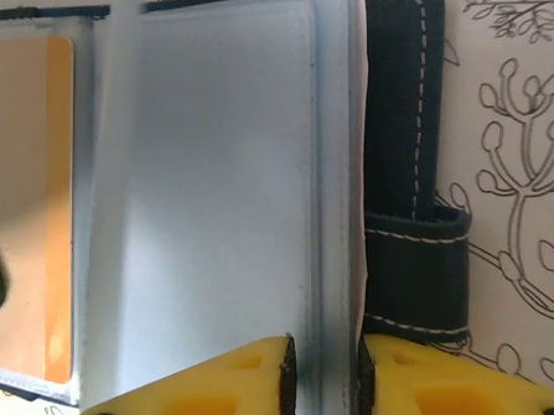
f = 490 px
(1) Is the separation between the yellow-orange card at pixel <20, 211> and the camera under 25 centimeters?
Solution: yes
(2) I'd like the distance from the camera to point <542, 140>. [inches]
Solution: 3.2 inches
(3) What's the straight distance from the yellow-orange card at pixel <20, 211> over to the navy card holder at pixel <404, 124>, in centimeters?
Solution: 9.6 centimeters
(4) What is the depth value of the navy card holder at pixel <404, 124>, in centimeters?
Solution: 8.4 centimeters
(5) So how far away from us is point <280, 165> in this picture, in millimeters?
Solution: 88 millimeters
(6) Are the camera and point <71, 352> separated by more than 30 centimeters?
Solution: no
